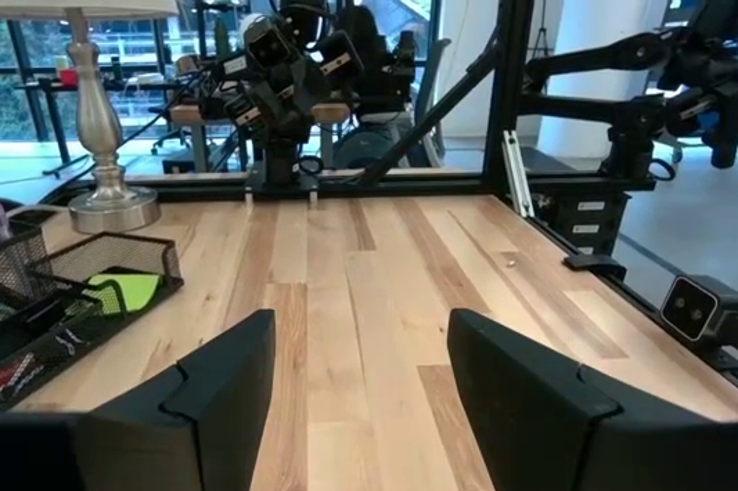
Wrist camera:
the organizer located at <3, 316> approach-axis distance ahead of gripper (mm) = 244
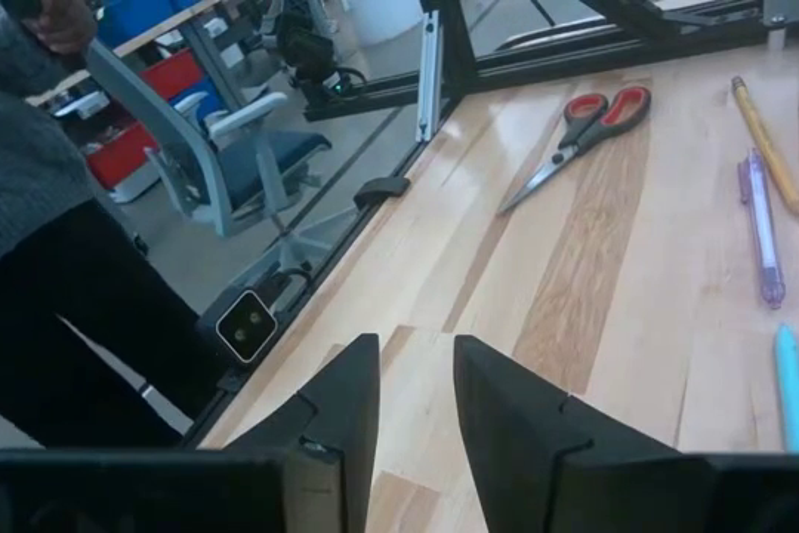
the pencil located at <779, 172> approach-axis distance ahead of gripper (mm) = 217
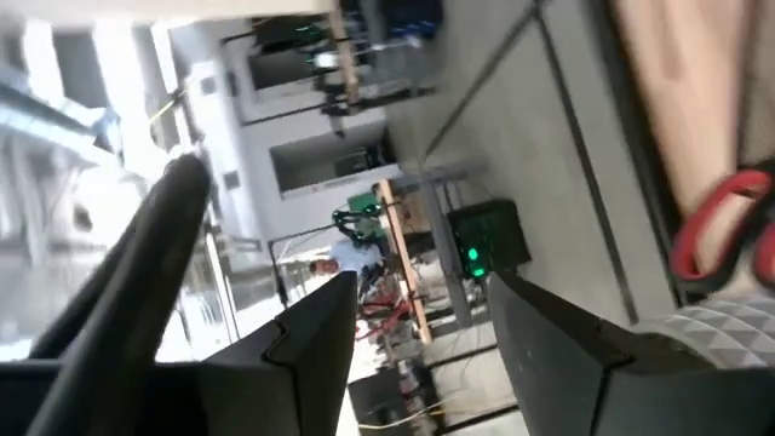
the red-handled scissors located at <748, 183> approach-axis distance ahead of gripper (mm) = 95
